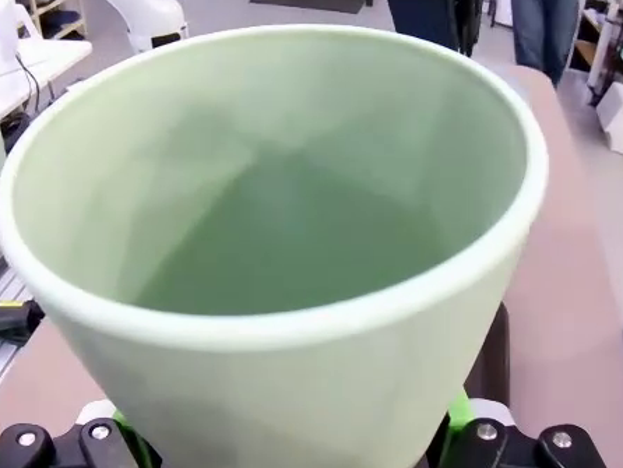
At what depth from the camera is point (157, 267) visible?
12.0cm

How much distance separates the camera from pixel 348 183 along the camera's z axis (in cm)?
12.3

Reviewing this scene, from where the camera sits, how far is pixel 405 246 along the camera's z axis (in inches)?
4.81

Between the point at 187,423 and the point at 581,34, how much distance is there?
3.864 meters

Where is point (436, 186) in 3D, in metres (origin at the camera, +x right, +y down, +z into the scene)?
(0.027, -0.010, 0.107)

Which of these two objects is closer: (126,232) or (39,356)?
(126,232)

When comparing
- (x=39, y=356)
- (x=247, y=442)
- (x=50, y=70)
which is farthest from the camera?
(x=50, y=70)

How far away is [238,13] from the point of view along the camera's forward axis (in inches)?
141.13

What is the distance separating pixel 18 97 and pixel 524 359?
1.101 m

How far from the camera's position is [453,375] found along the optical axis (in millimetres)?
75

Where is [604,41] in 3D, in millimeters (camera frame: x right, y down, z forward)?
(1783, -1138, 2557)

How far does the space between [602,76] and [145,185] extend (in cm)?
330.2

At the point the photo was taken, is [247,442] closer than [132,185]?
Yes

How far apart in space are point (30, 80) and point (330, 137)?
3.896ft

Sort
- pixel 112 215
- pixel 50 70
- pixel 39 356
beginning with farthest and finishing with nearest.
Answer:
pixel 50 70 → pixel 39 356 → pixel 112 215

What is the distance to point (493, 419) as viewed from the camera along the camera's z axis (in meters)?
0.104

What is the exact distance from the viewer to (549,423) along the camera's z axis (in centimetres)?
40.4

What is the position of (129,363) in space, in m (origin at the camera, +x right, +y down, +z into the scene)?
(-0.022, 0.016, 0.057)

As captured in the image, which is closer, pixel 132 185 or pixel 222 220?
pixel 132 185

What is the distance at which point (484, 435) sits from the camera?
98 millimetres

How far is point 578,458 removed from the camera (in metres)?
0.085

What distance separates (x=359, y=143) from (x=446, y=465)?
2.87 inches

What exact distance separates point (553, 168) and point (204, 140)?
706mm
